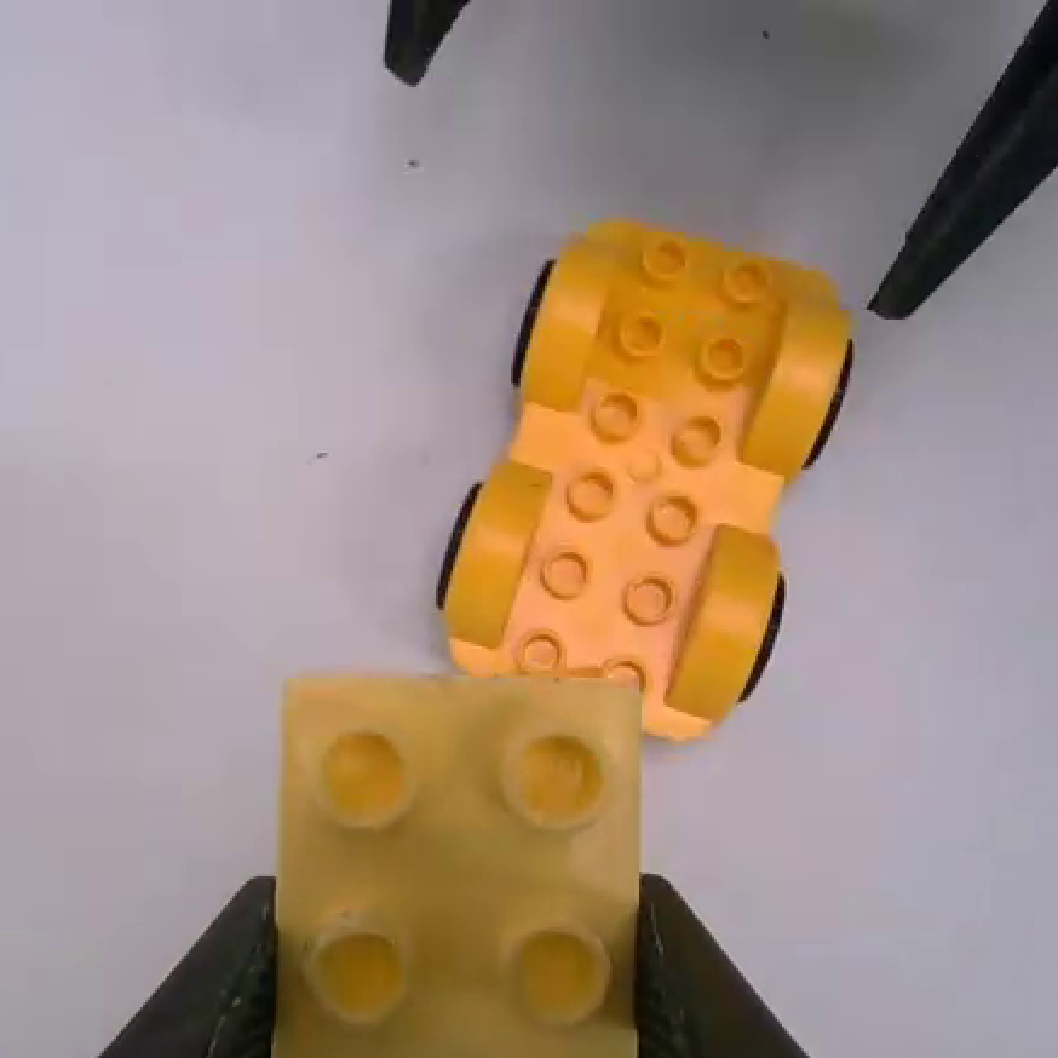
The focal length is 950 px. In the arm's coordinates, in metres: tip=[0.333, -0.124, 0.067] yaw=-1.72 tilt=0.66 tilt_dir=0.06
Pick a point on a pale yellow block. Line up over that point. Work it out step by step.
Pale yellow block: at (458, 812)
Going straight down, the gripper lands at: (439, 933)
Gap right in the image ≈ 0.004 m
Gap up in the image ≈ 0.012 m
Image right, in the arm's axes = (cos(yaw), sin(yaw)) = (cos(-1.72), sin(-1.72)) = (-0.149, -0.989)
Image up, in the arm's axes = (-sin(yaw), cos(yaw)) = (0.989, -0.149)
Move = gap right × image right + gap up × image up = 0.004 × (-0.149, -0.989) + 0.012 × (0.989, -0.149) = (0.011, -0.006) m
Goal = tip + move = (0.333, -0.124) + (0.011, -0.006) = (0.344, -0.130) m
Distance to move = √(0.011² + (-0.006)²) = 0.013 m
Already lined up (within 0.02 m)? 0.013 < 0.02, so yes
